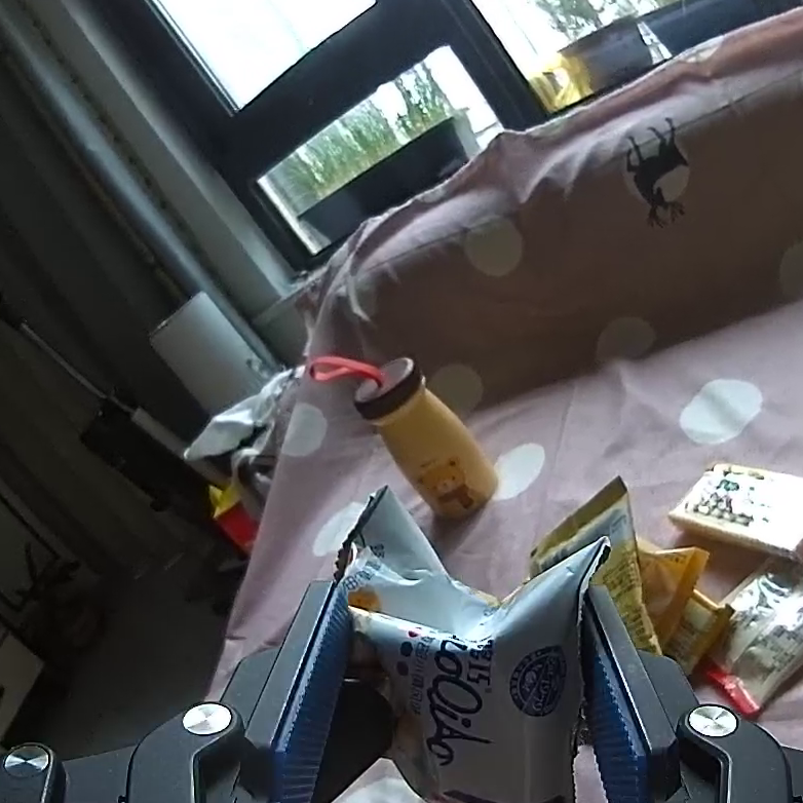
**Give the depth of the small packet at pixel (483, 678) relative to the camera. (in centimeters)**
I'd estimate 10.2 cm.

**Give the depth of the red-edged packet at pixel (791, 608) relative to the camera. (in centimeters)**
I'd estimate 27.8 cm.

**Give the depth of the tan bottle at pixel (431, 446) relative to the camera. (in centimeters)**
I'd estimate 51.3 cm.

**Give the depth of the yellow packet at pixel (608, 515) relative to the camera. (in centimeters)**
I'd estimate 34.2 cm.

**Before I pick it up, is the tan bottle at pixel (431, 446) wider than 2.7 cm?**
Yep.

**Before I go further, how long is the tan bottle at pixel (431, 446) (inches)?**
It's 5.3 in long.

